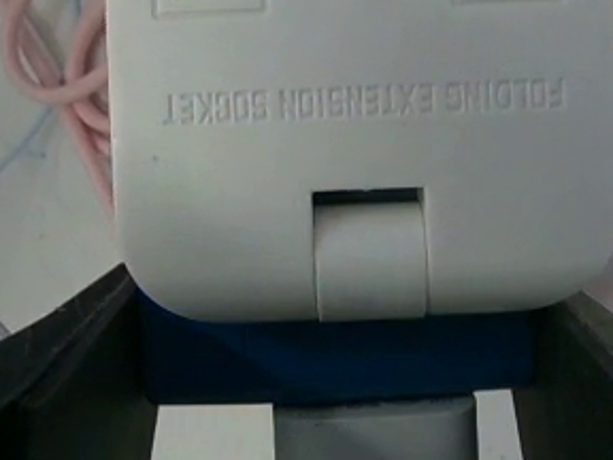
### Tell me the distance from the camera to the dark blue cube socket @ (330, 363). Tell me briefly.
Close to 12.1 centimeters.

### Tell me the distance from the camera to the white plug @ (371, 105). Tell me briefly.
Close to 10.2 centimeters.

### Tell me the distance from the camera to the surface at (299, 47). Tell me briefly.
Close to 10.2 centimeters.

